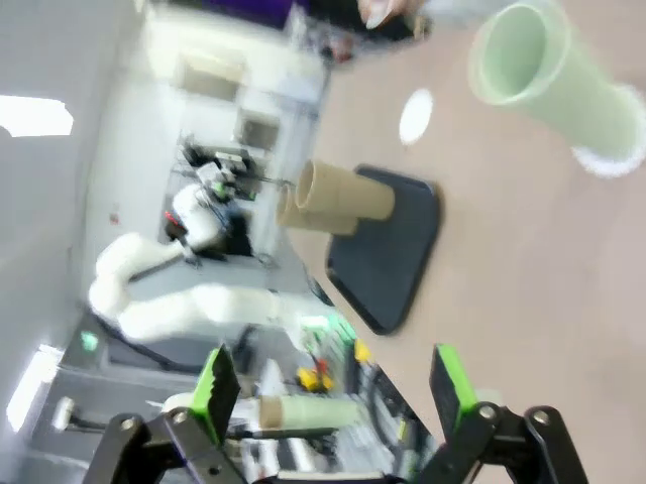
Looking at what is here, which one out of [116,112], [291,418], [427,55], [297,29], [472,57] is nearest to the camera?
[472,57]

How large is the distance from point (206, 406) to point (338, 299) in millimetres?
675

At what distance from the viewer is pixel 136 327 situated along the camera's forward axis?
899mm

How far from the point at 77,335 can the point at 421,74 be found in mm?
4939

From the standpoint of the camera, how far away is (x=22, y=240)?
2.254 metres

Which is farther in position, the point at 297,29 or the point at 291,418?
the point at 297,29

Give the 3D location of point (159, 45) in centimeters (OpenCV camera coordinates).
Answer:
(-193.9, -237.8, 345.0)

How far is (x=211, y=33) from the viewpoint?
3595 millimetres

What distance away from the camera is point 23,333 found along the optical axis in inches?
93.67

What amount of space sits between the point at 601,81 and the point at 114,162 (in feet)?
14.535

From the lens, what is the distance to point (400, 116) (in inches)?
26.22

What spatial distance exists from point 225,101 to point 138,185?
4.546ft

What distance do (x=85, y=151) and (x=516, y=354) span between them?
4.221 metres

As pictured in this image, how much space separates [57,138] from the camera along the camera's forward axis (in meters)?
2.512

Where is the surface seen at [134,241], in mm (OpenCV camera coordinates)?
(-586, -32, 1007)

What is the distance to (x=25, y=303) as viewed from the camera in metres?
2.409

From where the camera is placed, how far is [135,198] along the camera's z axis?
12.494ft

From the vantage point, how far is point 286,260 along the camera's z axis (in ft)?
13.271

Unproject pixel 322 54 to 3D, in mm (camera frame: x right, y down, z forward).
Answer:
(-57, -1916, 3214)

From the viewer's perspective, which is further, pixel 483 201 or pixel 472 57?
pixel 472 57

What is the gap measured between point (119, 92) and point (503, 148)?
4339 mm

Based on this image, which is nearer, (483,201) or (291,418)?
(483,201)

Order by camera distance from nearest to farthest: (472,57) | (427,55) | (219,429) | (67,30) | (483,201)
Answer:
(219,429) < (483,201) < (472,57) < (427,55) < (67,30)
